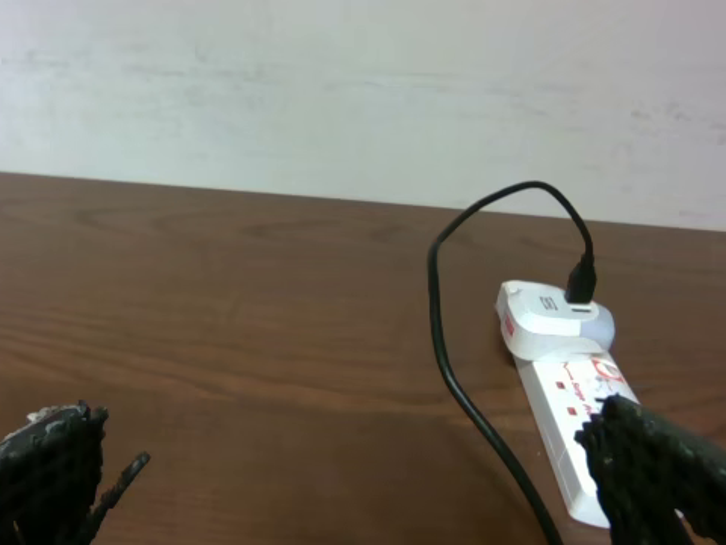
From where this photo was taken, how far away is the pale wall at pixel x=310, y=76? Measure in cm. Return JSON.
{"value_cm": 53.9}
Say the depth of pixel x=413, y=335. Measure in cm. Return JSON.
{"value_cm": 39.3}
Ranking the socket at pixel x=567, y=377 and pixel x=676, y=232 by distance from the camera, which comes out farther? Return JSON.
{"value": "pixel x=676, y=232"}
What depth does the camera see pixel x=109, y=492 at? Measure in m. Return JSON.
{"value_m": 0.253}
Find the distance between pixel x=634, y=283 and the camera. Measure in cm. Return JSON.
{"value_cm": 49.6}
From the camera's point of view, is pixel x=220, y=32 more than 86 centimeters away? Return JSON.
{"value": false}
